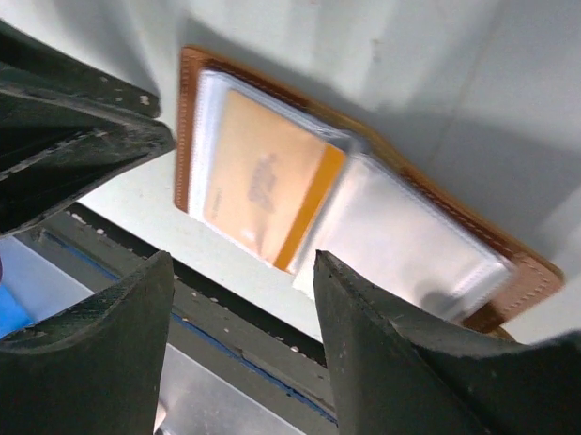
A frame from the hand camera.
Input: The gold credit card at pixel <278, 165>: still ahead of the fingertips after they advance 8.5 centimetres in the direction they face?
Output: no
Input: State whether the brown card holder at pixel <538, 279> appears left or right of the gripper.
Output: right
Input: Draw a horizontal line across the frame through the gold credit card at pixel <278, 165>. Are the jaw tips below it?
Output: yes
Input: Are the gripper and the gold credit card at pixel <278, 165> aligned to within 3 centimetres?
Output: yes
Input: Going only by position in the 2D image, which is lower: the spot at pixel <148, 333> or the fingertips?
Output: the spot at pixel <148, 333>
